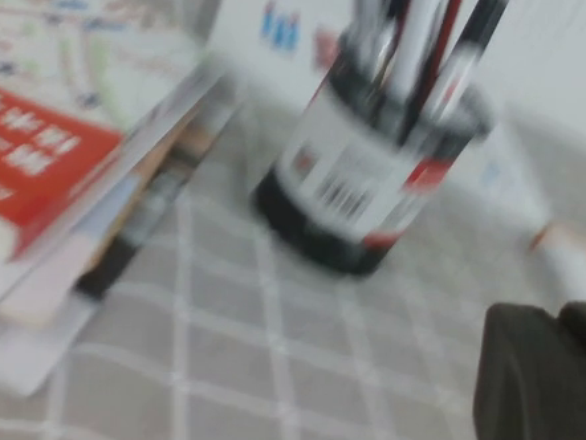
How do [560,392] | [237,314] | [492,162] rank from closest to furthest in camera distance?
[560,392] → [237,314] → [492,162]

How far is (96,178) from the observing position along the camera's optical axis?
0.33 m

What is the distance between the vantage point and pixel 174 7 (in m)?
0.59

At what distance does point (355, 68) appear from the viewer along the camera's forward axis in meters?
0.38

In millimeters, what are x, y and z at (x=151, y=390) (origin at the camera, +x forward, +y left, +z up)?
(294, 52, -62)

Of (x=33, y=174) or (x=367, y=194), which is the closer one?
(x=33, y=174)

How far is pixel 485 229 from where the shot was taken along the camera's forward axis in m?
0.56

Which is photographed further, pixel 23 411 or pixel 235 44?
pixel 235 44

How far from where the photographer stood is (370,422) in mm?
346

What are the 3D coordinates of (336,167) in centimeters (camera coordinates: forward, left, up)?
(39.0, -2.1, 2.5)

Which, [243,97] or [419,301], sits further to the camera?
[243,97]

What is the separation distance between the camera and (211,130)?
46.5cm

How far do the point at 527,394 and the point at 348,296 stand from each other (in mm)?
320

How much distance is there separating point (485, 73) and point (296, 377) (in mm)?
535

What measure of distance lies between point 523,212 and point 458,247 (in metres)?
0.11

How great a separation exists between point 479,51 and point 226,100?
16.6 cm

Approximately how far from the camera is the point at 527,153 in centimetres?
72.6

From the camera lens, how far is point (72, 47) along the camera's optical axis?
394mm

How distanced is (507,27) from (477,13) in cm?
37.5

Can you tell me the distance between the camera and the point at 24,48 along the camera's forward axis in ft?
1.22

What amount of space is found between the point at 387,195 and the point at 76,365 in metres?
0.18

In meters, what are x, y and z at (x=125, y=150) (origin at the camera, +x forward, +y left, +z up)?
(0.362, 0.077, 0.032)

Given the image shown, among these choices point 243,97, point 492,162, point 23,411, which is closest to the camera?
point 23,411
